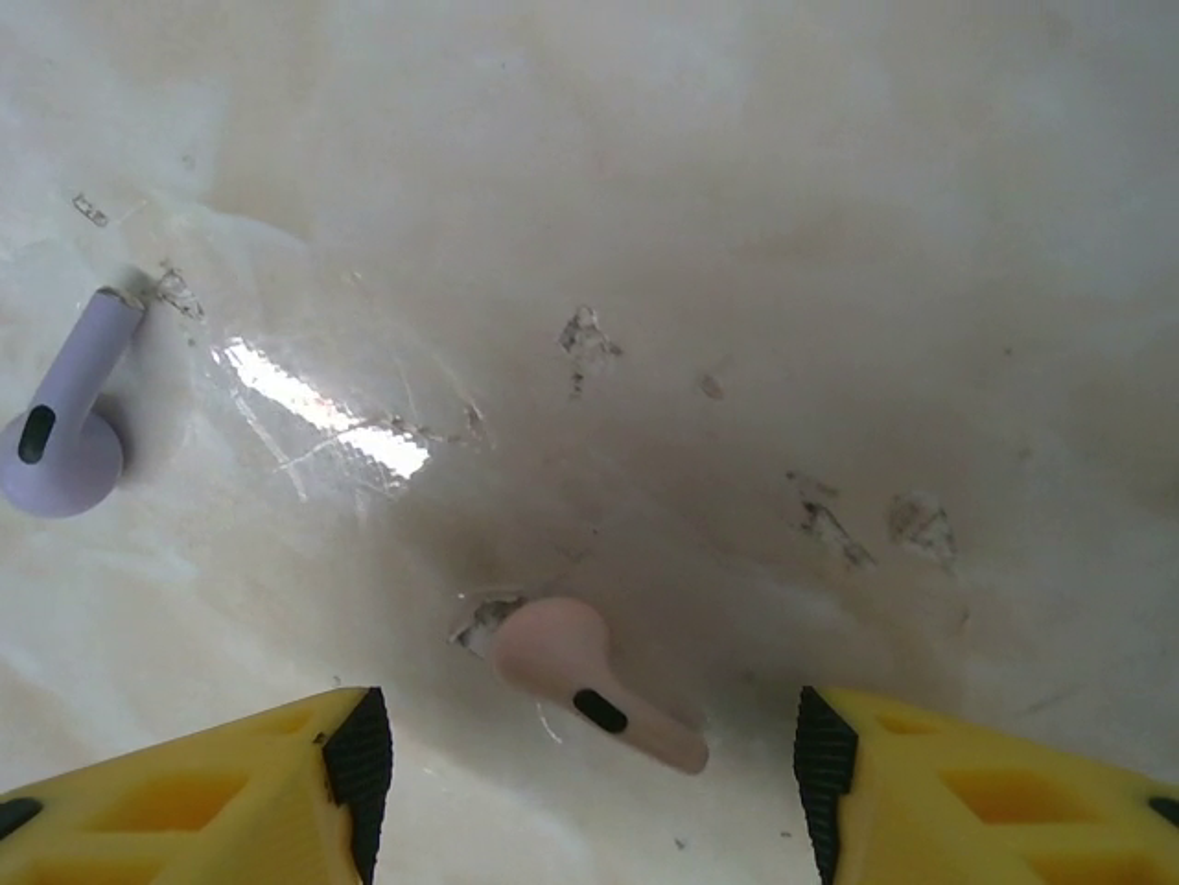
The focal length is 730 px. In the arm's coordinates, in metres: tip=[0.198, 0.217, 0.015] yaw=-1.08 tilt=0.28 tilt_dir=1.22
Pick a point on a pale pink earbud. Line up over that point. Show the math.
Pale pink earbud: at (581, 679)
Spot straight below the gripper: (594, 724)
Gap right in the image ≈ -0.001 m
Gap up in the image ≈ 0.009 m
Image right, in the arm's axes = (cos(yaw), sin(yaw)) = (cos(-1.08), sin(-1.08)) = (0.471, -0.882)
Image up, in the arm's axes = (-sin(yaw), cos(yaw)) = (0.882, 0.471)
Move = gap right × image right + gap up × image up = -0.001 × (0.471, -0.882) + 0.009 × (0.882, 0.471) = (0.007, 0.005) m
Goal = tip + move = (0.198, 0.217) + (0.007, 0.005) = (0.205, 0.222) m
Distance to move = √(0.007² + 0.005²) = 0.009 m
Already lined up (within 0.02 m)? 0.009 < 0.02, so yes
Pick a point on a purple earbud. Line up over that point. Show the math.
Purple earbud: at (63, 434)
Spot straight below the gripper: (594, 724)
Gap right in the image ≈ -0.069 m
Gap up in the image ≈ 0.037 m
Image right, in the arm's axes = (cos(yaw), sin(yaw)) = (cos(-1.08), sin(-1.08)) = (0.471, -0.882)
Image up, in the arm's axes = (-sin(yaw), cos(yaw)) = (0.882, 0.471)
Move = gap right × image right + gap up × image up = -0.069 × (0.471, -0.882) + 0.037 × (0.882, 0.471) = (0.000, 0.078) m
Goal = tip + move = (0.198, 0.217) + (0.000, 0.078) = (0.198, 0.295) m
Distance to move = √(0.000² + 0.078²) = 0.078 m
Already lined up (within 0.02 m)? 0.078 ≥ 0.02, so no
